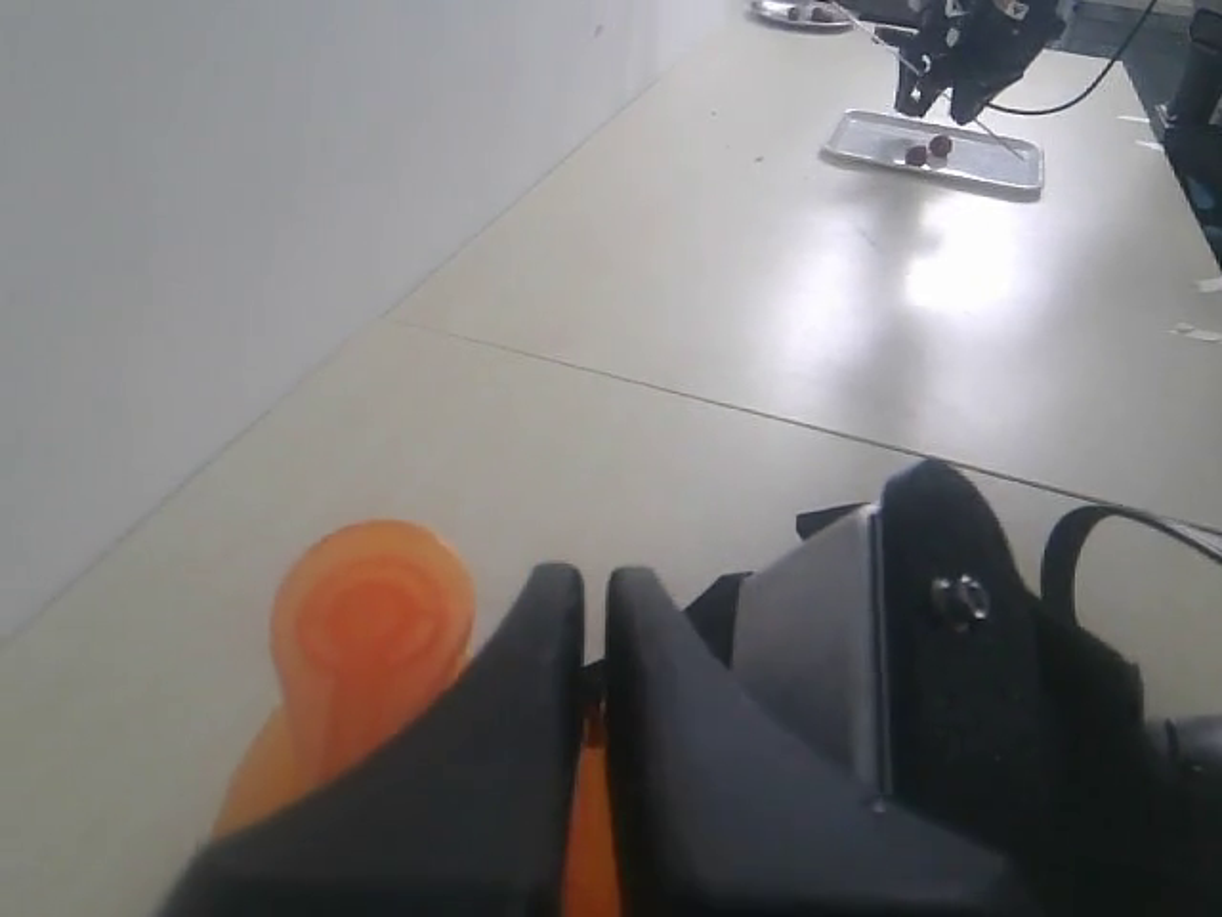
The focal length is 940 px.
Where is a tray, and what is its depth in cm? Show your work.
Position in the image: (986, 163)
Edges: (835, 130), (1042, 173)
Size in pixels = sqrt((1042 - 835)**2 + (173 - 130)**2) = 211 px
Actual size ~ 24.4 cm
Distance from the camera = focal length * actual size / size in pixels = 940 * 24.4 / 211 = 108.7 cm
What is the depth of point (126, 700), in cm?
43.2
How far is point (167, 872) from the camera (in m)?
0.371
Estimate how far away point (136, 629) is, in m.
0.462
